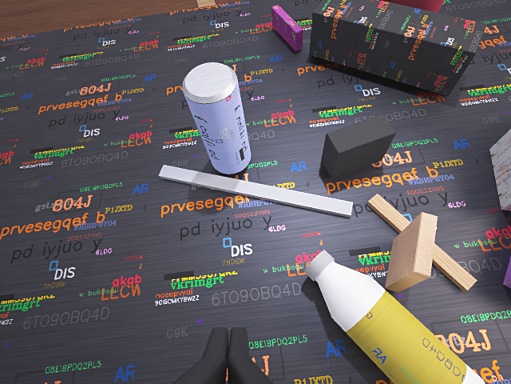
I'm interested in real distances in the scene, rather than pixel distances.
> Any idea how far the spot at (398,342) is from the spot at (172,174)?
approx. 30 centimetres
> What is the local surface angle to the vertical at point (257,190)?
approx. 90 degrees
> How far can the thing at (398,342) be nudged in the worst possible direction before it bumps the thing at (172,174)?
approx. 6 centimetres
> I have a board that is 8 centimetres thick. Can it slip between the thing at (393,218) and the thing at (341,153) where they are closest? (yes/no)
no
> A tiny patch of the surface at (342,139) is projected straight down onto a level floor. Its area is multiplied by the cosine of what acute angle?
approx. 0 degrees
